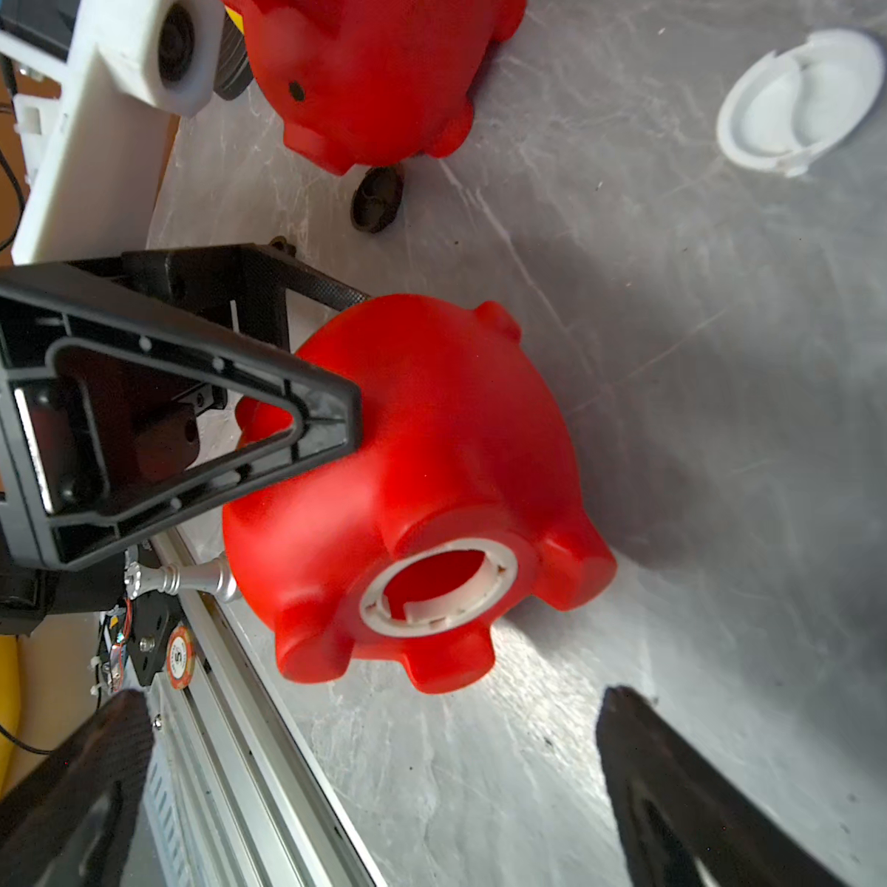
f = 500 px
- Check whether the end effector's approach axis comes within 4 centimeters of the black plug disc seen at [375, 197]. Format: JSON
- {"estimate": false}
